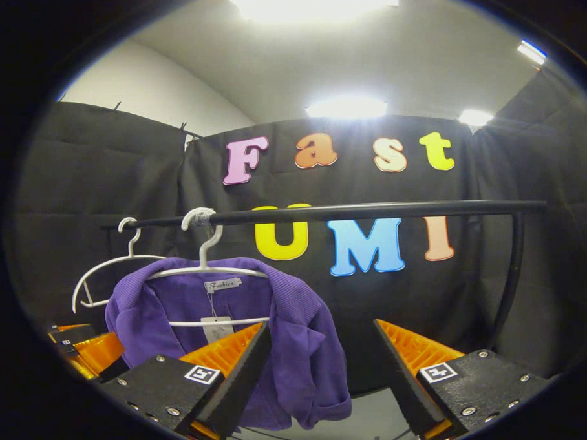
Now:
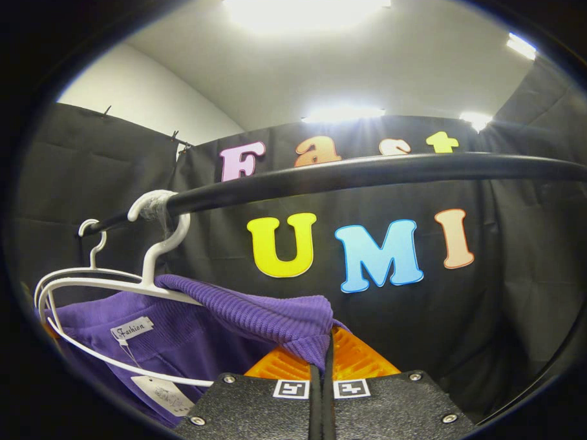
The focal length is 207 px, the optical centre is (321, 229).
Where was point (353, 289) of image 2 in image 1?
[341, 273]
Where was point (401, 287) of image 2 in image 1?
[384, 274]
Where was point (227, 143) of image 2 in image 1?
[233, 136]
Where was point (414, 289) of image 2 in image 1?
[396, 277]
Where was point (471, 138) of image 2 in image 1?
[465, 139]
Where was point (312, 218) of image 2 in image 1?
[308, 207]
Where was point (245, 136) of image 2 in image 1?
[250, 130]
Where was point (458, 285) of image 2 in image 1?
[436, 277]
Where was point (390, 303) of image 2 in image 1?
[373, 287]
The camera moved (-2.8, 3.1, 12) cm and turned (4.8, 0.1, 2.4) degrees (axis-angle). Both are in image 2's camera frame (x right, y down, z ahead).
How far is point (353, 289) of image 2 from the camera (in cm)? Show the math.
Match in image 1: (341, 273)
Lens distortion: too large to triangulate
Estimated depth ≈ 82.3 cm
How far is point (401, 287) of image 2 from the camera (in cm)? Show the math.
Match in image 1: (384, 274)
Lens distortion: too large to triangulate
Estimated depth ≈ 80.9 cm
